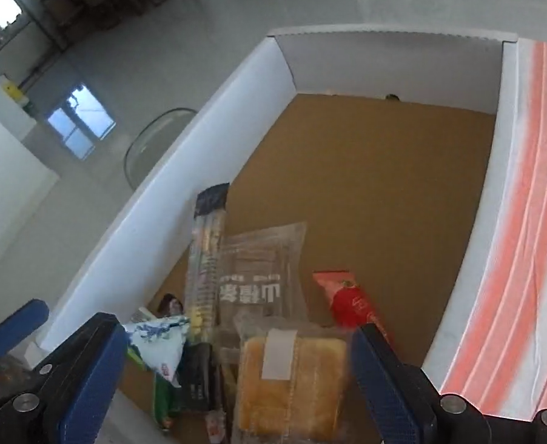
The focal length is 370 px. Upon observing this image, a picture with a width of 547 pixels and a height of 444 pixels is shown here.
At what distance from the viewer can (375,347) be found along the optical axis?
99 millimetres

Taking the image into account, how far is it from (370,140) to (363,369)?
13.72 inches

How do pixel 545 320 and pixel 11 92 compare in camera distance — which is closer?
pixel 545 320

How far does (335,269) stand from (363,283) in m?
0.030

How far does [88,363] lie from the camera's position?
0.082 metres

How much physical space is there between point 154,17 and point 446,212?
3.706 meters

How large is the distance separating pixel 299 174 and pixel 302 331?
194 mm

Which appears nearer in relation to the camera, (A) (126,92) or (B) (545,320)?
(B) (545,320)

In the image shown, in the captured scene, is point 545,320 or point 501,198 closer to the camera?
point 501,198

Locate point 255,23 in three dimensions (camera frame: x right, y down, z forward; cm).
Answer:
(-8.6, -122.8, 209.1)

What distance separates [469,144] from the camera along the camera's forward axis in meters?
0.357

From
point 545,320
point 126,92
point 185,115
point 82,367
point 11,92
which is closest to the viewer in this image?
point 82,367

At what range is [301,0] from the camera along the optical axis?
2052 millimetres

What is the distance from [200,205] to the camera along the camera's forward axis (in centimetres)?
40.1

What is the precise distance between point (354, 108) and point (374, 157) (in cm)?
9.3

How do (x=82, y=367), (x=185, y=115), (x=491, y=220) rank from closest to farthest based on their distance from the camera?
(x=82, y=367), (x=491, y=220), (x=185, y=115)

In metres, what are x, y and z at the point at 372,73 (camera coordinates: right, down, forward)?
(0.123, -0.179, 0.419)

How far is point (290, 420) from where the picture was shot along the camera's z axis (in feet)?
0.759

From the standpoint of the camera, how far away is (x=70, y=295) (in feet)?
1.042

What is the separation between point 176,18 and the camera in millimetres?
2831

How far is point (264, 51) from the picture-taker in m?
0.447

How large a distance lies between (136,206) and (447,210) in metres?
0.305

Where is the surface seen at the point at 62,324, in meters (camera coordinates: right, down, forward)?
(-0.204, 0.101, 0.313)
